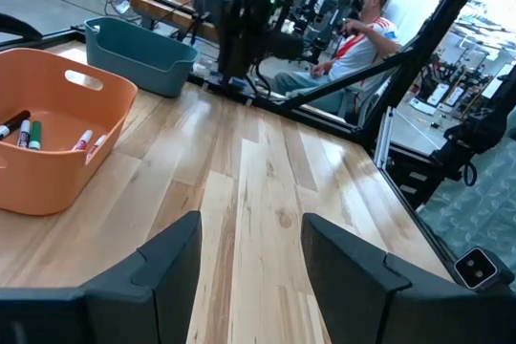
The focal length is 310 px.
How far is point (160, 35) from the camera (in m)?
0.684
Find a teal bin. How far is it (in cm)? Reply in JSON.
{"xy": [126, 42], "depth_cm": 69.0}
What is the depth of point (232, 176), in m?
0.446
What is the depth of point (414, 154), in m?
0.815
